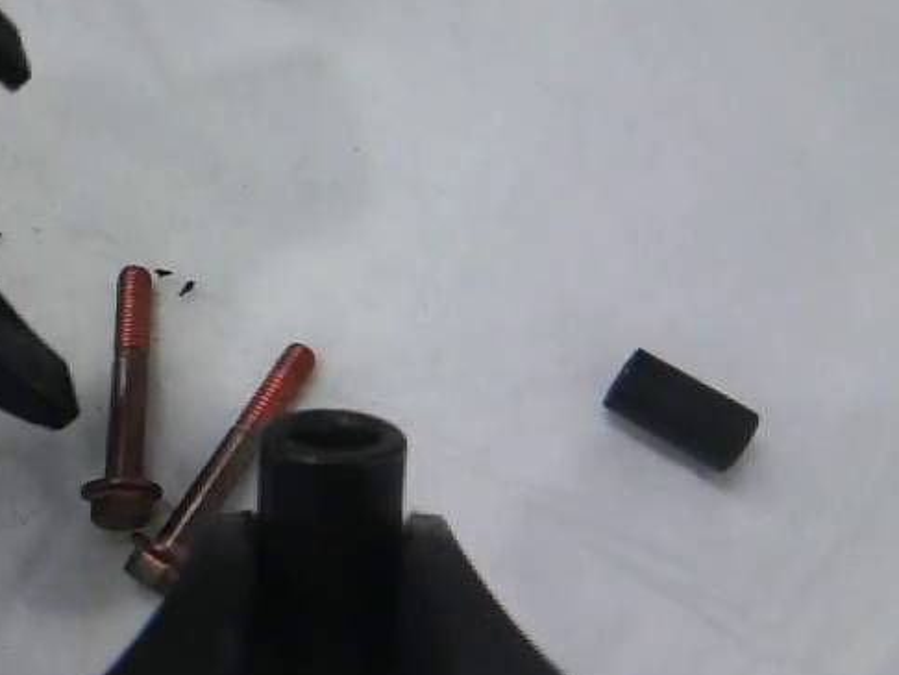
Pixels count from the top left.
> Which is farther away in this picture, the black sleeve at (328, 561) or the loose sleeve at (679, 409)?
the loose sleeve
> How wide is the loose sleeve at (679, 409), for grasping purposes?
0.018 m
